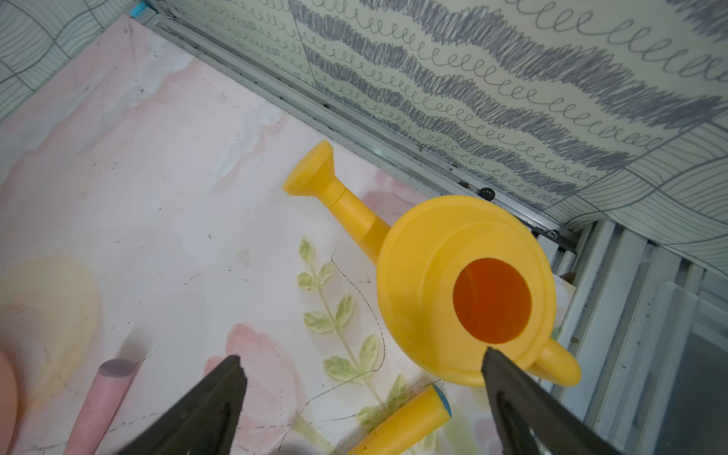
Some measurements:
The gap between the jaw tips and the upright yellow watering can at (453,283) is about 2.8 in.
